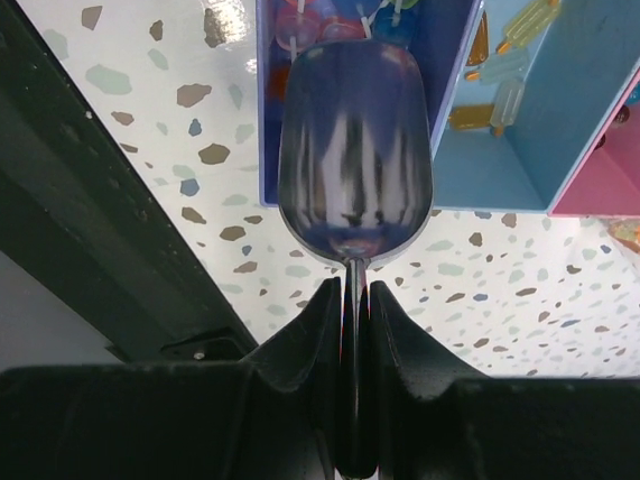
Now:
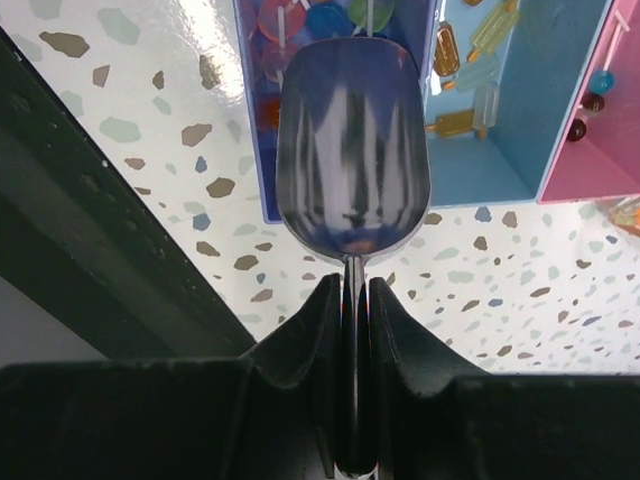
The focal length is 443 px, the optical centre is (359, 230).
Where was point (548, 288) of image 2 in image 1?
[534, 289]
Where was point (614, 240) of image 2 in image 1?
[608, 250]
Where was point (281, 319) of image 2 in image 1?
[263, 293]
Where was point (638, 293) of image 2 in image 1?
[620, 302]
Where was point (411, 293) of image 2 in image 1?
[398, 280]
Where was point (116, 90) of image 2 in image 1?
[107, 35]
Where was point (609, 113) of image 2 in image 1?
[631, 126]
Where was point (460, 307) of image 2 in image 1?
[444, 298]
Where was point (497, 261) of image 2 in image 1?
[489, 258]
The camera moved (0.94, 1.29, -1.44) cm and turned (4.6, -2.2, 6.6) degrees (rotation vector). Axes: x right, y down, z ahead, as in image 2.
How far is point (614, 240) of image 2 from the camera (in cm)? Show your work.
In image 1: (608, 250)
Lens distortion: small
With the camera's turn undone = (608, 250) rotated by (-4.6, 2.2, -6.6) degrees = (635, 256)
Disparity in x = 635 − 614 = 21 px
Pixels from centre = 635 − 359 = 276 px
Depth = (focal length × move right − pixels from centre × move ahead) / disparity = (443 × 0.94 − 276 × (-1.44)) / 21 = (416.42 − (-397.44)) / 21 = 813.86 / 21 = 38.8 cm
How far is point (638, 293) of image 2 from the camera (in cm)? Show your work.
In image 1: (620, 302)
Lens distortion: small
With the camera's turn undone = (620, 302) rotated by (-4.6, 2.2, -6.6) degrees = (656, 308)
Disparity in x = 656 − 638 = 18 px
Pixels from centre = 656 − 359 = 297 px
Depth = (focal length × move right − pixels from centre × move ahead) / disparity = (443 × 0.94 − 297 × (-1.44)) / 18 = (416.42 − (-427.68)) / 18 = 844.1 / 18 = 46.9 cm
